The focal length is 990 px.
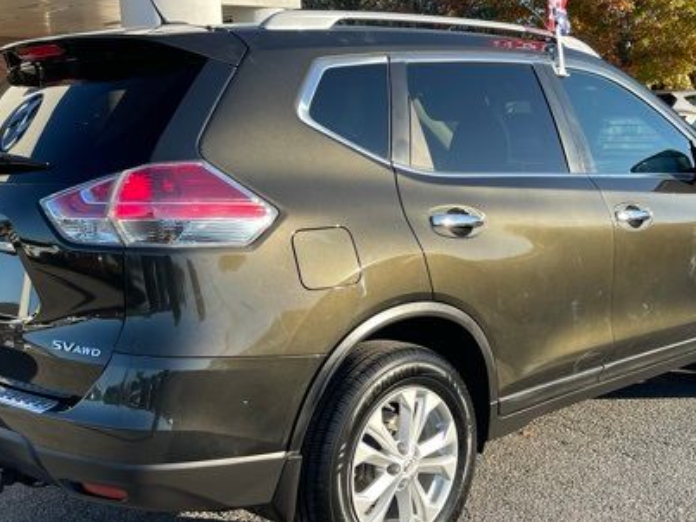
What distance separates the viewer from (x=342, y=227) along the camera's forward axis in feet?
10.3

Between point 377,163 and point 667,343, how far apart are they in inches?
74.8

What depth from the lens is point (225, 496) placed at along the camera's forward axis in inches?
116

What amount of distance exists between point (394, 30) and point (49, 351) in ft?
5.69

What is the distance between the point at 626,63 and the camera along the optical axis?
20501 millimetres

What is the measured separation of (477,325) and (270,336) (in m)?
0.93

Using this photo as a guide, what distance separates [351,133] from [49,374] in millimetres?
1249

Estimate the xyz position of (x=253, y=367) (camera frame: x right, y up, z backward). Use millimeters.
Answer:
(-280, -313, -2903)

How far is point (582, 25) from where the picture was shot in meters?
20.3

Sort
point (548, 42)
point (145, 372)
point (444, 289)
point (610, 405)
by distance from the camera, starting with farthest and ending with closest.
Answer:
point (610, 405)
point (548, 42)
point (444, 289)
point (145, 372)

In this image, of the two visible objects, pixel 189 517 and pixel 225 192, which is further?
pixel 189 517

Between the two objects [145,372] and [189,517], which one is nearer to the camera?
[145,372]

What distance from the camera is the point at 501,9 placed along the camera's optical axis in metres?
21.4

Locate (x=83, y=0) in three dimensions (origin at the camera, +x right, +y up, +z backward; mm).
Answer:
(-4307, 4231, -16281)

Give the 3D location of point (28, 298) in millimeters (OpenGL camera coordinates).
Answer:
(-986, -115, -3047)

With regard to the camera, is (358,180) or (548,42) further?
(548,42)

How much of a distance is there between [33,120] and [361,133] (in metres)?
1.12

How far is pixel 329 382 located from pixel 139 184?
85cm

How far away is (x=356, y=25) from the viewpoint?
3.64 meters

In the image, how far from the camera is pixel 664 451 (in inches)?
176

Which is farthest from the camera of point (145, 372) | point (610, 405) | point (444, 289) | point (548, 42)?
point (610, 405)

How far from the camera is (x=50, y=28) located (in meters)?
20.1

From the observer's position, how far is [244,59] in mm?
3135
